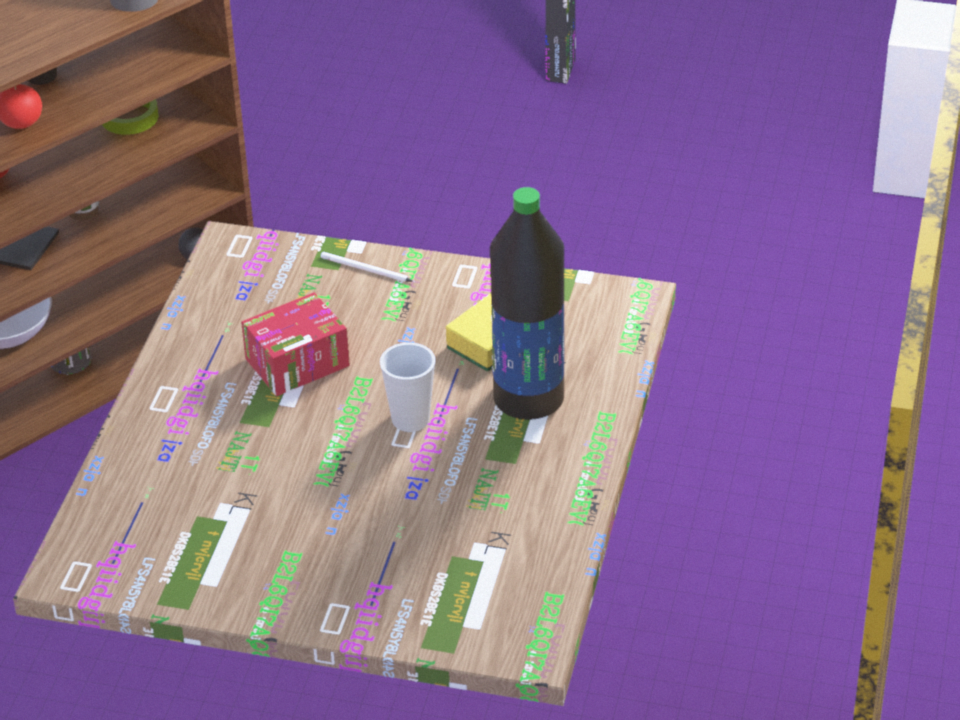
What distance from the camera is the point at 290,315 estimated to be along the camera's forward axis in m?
3.026

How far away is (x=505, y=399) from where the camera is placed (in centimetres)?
296.0

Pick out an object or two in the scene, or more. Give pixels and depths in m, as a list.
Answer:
- pen (366, 267): 3.184 m
- cup (408, 384): 2.893 m

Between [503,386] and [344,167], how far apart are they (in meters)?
1.827

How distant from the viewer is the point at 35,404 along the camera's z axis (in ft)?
13.769

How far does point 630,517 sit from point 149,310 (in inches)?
35.49

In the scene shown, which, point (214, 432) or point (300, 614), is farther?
point (214, 432)

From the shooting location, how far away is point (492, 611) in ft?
8.961

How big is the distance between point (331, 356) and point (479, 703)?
86.7 centimetres

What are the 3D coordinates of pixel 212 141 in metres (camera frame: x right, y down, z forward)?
(-0.447, -0.365, 4.060)

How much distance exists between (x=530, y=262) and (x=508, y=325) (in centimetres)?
10.0

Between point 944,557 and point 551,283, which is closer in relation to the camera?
point 551,283

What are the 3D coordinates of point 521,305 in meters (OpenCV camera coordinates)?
(0.049, -0.064, 2.847)

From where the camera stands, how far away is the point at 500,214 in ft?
15.040

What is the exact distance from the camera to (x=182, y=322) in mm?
3119

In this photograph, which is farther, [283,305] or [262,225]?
[262,225]

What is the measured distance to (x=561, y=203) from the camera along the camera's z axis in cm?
460.5

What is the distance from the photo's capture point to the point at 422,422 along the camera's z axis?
2.951m
